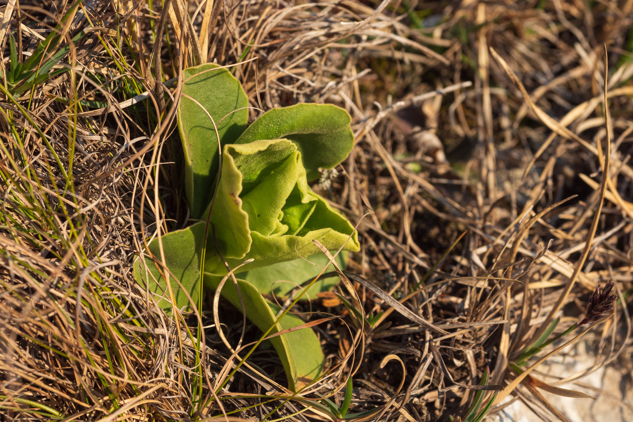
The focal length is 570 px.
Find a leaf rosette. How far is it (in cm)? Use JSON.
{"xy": [253, 211], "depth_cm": 15.0}
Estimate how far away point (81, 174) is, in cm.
15.3
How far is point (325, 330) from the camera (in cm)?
18.1
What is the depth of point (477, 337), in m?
0.18
